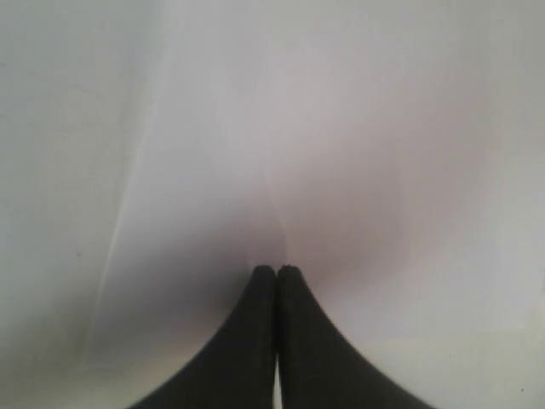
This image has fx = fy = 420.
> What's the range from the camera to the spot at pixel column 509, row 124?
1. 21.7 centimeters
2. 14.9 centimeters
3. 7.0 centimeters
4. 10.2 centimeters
1
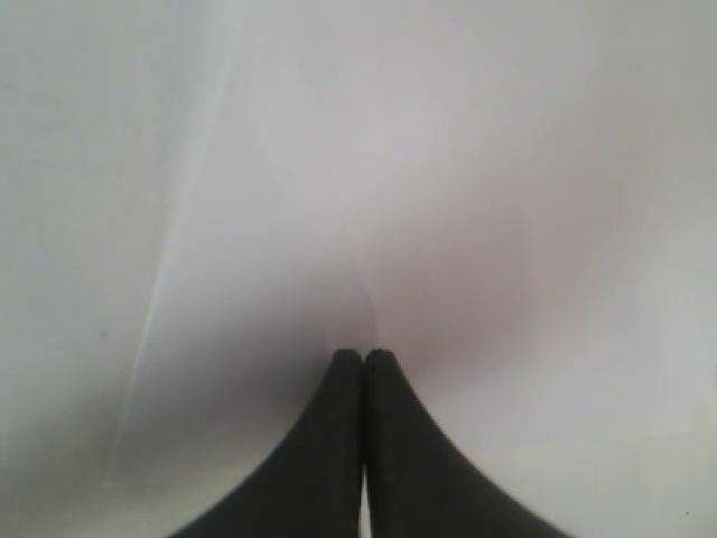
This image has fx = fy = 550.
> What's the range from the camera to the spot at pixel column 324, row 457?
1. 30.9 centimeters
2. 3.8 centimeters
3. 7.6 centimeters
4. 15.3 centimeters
3
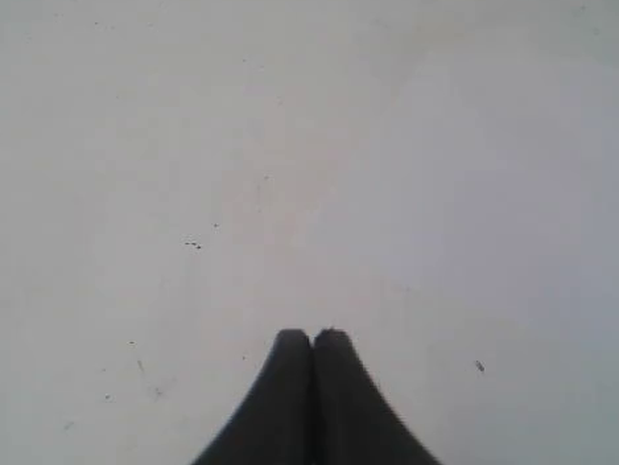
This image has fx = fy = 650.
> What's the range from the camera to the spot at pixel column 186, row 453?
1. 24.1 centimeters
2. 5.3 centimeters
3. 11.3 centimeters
1
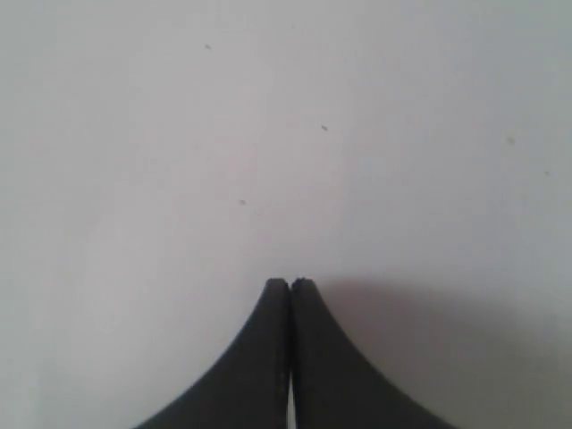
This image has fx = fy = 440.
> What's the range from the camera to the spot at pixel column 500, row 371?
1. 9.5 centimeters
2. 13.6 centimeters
2
